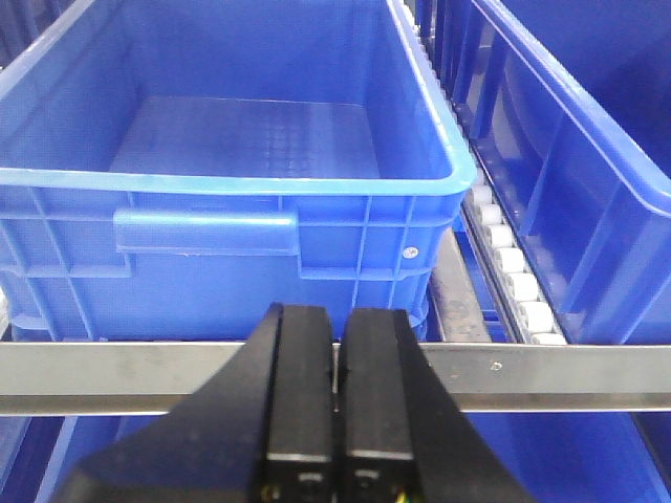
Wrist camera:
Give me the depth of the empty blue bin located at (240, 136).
About 0.629 m.
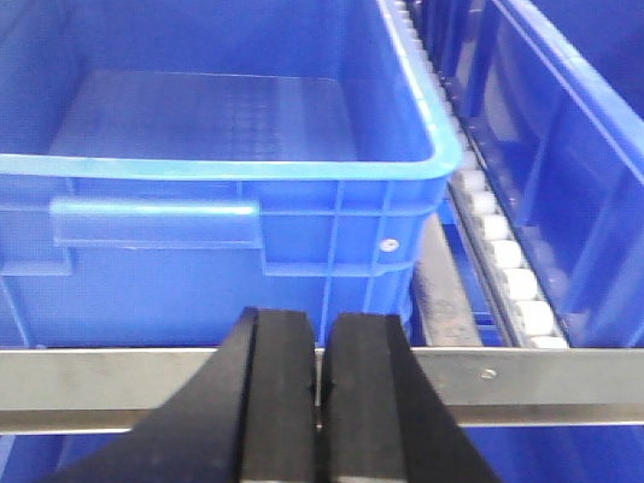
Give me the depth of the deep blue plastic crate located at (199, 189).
About 0.299 m.
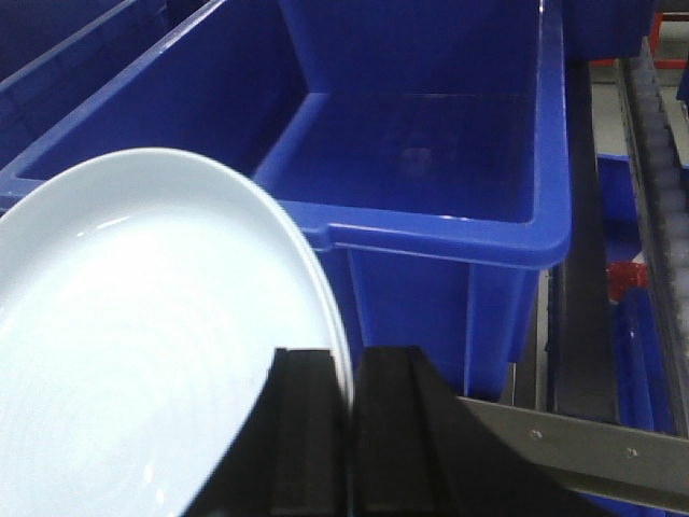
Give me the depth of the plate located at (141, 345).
About 0.163 m.
